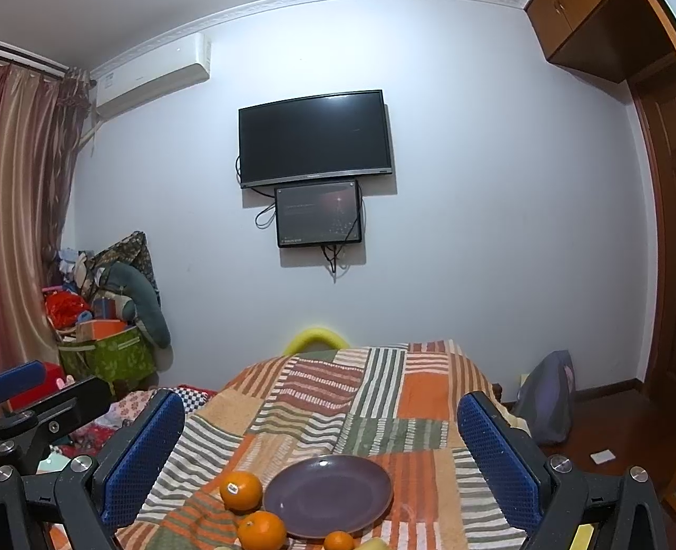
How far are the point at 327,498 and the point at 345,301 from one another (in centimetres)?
119.5

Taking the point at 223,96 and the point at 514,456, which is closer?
the point at 514,456

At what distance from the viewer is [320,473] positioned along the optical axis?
0.463m

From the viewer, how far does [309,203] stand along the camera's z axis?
58.29 inches

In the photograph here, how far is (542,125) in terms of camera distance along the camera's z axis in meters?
1.387

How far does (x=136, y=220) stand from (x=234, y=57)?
1.132 m

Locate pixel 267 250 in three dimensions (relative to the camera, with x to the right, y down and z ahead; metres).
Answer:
(-0.348, -0.123, 1.600)

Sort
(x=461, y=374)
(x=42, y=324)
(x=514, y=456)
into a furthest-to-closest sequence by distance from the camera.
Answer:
(x=42, y=324), (x=461, y=374), (x=514, y=456)

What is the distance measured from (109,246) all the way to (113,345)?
0.718m

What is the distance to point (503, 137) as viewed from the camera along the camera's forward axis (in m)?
1.423

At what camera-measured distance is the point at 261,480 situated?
17.66 inches

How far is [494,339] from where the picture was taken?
1513mm

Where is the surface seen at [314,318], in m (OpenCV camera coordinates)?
(-0.117, 0.213, 1.604)

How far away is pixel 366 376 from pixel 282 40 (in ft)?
5.874

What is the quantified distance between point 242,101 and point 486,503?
6.230 ft

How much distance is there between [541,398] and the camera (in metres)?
1.239

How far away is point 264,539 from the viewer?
0.285 meters

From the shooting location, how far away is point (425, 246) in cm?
151.7

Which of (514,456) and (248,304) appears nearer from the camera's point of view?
(514,456)

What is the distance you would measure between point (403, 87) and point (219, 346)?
168.8cm

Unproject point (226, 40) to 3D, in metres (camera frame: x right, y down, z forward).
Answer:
(-0.639, -1.451, 1.524)

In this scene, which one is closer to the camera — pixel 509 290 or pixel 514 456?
pixel 514 456

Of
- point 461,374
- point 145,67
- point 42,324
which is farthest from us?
point 145,67
